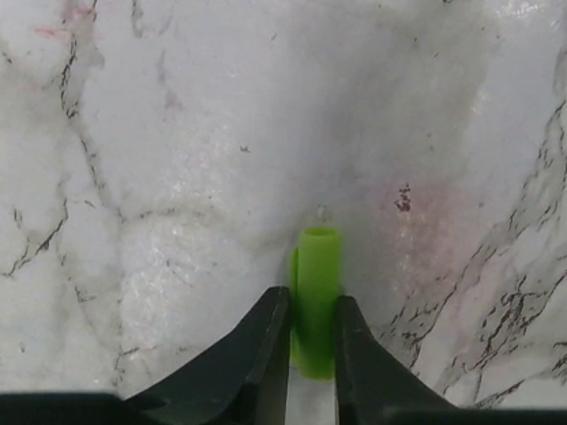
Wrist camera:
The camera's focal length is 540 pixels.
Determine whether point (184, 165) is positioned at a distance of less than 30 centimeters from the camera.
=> yes
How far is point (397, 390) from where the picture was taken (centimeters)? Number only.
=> 7.8
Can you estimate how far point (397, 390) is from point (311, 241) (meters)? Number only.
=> 0.064
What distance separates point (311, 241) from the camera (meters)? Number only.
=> 0.139
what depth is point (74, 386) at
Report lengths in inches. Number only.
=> 6.4
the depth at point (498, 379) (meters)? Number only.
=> 0.154
